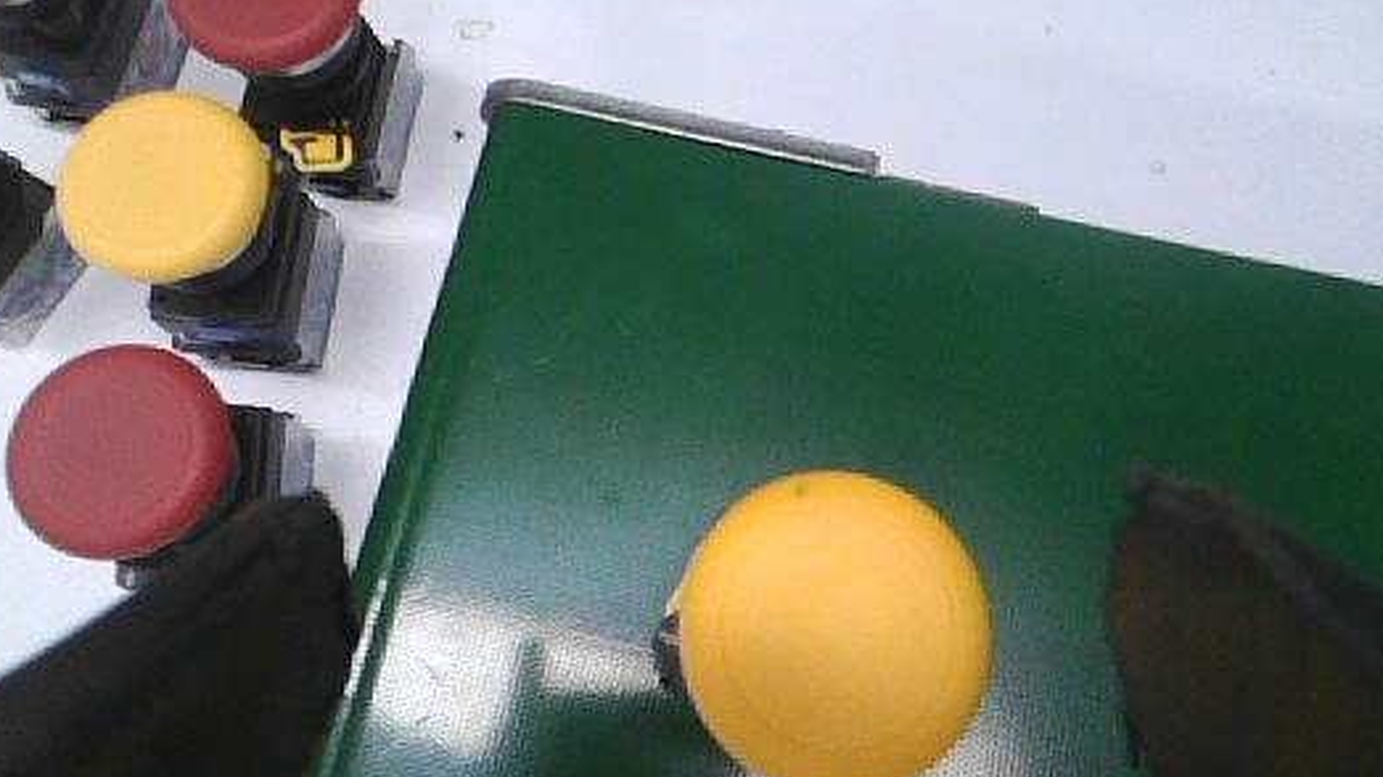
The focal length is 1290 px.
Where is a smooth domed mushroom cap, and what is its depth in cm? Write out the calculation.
Position in the image: (831, 630)
Endpoints: (691, 558), (979, 709)
Span in the image = √((979 - 691)² + (709 - 558)²) = 325 px
Actual span ≈ 4.0 cm
Depth = focal length × actual span / span in the image = 1290 × 4.0 / 325 = 15.9 cm
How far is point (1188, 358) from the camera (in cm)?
24.5
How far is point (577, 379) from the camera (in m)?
0.24
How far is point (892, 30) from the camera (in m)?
0.34
